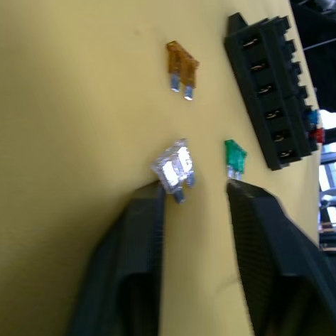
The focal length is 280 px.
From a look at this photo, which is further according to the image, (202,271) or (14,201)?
(202,271)

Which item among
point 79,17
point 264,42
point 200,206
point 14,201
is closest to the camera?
point 14,201

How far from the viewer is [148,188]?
0.085 metres

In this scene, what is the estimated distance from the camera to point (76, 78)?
7.5 centimetres

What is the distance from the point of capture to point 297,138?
0.610ft

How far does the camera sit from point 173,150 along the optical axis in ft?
0.328

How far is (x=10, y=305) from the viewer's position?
0.175 feet

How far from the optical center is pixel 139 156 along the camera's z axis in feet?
0.291

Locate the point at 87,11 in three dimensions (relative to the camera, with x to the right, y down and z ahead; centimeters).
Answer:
(-2.4, -4.7, 8.3)

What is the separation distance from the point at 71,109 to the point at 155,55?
0.165 ft

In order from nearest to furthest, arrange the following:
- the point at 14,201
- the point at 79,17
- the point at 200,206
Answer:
the point at 14,201 → the point at 79,17 → the point at 200,206

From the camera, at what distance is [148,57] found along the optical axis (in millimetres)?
104

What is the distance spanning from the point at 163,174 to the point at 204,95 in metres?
0.061

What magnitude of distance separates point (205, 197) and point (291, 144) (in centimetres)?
10.4

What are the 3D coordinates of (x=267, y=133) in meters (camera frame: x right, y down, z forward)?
(0.067, -0.023, 0.185)

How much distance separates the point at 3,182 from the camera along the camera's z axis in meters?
0.056

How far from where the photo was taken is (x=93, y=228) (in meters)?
0.071

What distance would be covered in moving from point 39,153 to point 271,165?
16.7 cm

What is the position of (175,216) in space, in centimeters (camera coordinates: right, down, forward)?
(0.2, 1.7, 9.5)

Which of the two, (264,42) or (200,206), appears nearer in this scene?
(200,206)
